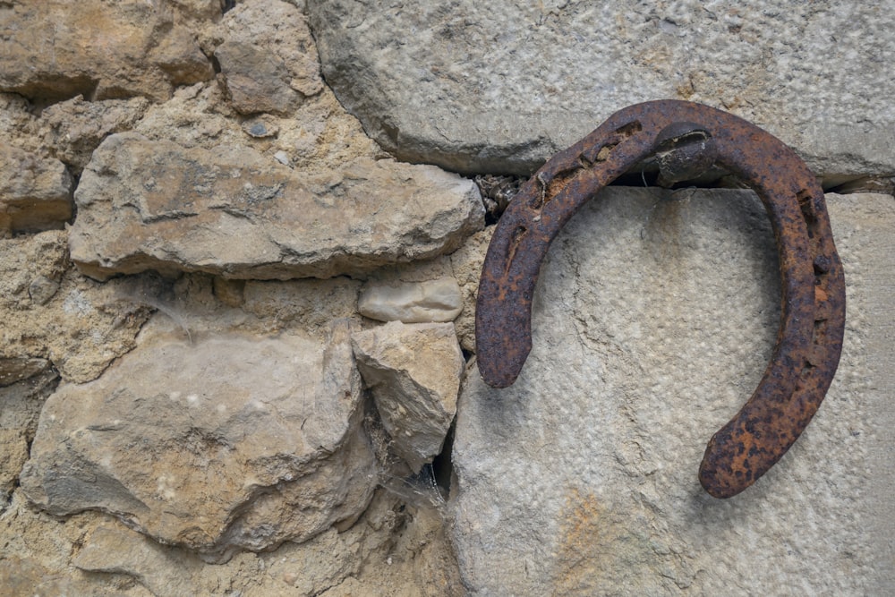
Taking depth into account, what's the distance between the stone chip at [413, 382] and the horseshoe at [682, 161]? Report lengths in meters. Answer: 0.126 meters
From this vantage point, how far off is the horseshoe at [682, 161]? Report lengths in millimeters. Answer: 227 millimeters
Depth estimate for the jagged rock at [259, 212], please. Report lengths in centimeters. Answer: 24.7 centimeters
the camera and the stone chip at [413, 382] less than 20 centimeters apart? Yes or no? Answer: no
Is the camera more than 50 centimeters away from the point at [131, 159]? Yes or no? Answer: no
